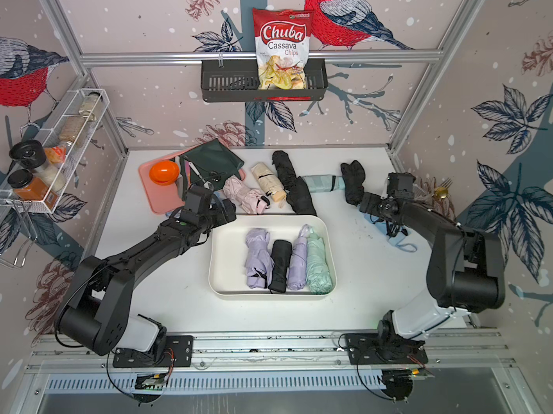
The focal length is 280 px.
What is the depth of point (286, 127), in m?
1.231
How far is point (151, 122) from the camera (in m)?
1.191
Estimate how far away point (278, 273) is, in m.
0.842
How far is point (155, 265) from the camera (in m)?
0.543
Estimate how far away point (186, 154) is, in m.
1.205
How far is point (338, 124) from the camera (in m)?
1.219
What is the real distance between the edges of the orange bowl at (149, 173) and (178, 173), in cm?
10.8
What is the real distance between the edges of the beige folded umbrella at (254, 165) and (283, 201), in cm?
18.3
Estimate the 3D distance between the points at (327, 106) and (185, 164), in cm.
62.7
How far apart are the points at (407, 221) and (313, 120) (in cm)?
64.0
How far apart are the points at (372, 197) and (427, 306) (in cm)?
38.8
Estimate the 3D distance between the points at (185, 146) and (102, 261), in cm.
83.0
